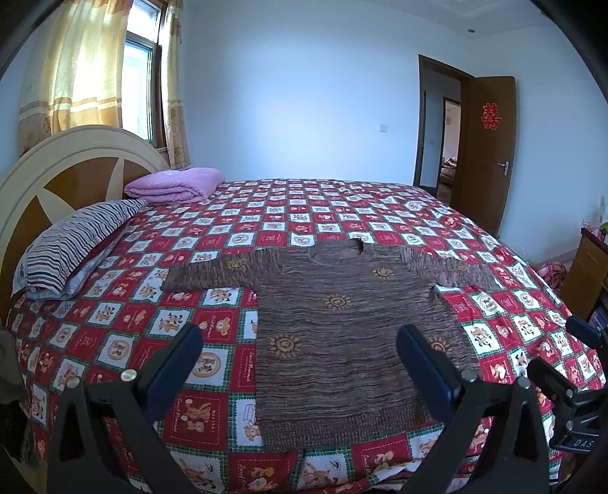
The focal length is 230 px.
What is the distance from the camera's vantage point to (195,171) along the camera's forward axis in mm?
1212

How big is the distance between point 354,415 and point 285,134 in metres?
2.315

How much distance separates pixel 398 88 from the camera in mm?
1817

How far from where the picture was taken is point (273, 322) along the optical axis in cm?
41.6

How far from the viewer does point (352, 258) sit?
23.97 inches

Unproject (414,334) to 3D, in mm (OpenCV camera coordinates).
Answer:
(53, 34, 91)

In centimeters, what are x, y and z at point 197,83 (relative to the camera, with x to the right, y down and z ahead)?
(-100.0, -175.5, 167.3)

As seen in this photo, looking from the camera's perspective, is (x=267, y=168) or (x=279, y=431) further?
(x=267, y=168)

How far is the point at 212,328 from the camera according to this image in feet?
1.315

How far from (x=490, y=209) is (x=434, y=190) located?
213.5cm

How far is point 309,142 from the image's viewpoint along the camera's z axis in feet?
6.946

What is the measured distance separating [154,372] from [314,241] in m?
0.673

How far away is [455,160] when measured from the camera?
3.549 metres

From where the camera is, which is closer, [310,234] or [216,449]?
[216,449]

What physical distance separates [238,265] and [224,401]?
365 mm

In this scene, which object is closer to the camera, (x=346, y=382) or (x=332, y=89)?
(x=346, y=382)

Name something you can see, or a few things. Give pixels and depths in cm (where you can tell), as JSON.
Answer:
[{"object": "small brown knit sweater", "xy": [342, 327], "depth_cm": 40.9}, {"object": "door", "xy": [490, 151]}, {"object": "round headboard", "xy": [57, 171]}, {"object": "striped pillow", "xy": [76, 243]}, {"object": "folded purple blanket", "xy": [178, 184], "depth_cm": 105.5}, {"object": "wooden cabinet", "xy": [585, 265]}]

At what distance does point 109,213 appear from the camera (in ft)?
2.038
